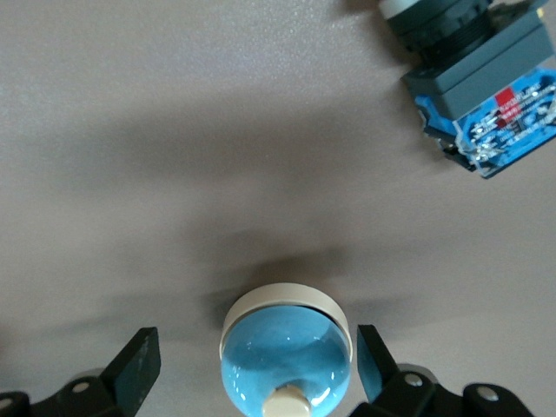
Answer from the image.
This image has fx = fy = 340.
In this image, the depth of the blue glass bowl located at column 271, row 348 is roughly 13.5 centimetres.
